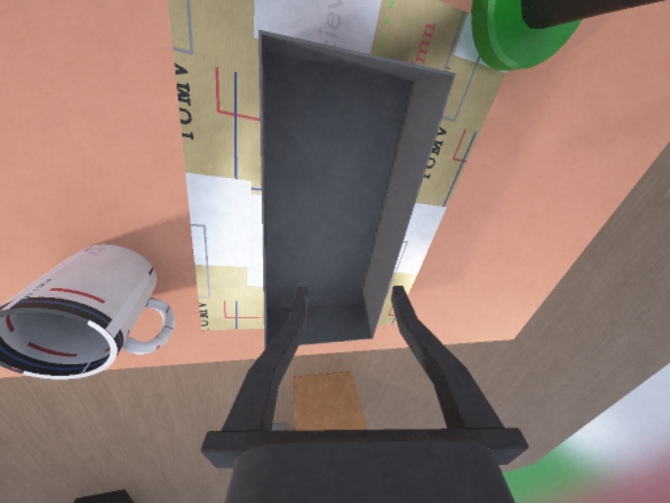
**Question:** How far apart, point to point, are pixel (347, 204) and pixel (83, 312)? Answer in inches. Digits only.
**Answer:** 8.6

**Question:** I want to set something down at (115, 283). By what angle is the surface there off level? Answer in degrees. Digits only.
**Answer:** 88

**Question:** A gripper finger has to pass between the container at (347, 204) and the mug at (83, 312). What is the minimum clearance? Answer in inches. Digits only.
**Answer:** 3.2

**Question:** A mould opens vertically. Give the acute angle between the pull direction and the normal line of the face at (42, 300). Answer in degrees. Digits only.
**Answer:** 90

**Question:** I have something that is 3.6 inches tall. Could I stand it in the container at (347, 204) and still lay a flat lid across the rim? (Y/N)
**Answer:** N

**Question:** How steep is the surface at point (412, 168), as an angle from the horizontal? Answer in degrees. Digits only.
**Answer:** 90

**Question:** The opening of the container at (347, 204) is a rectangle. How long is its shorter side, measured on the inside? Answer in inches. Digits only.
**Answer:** 4.6

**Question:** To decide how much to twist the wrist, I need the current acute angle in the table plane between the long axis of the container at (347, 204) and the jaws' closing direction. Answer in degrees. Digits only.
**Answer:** 82

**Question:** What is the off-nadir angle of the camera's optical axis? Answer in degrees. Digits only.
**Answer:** 34

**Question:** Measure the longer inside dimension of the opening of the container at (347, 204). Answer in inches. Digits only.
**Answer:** 9.7

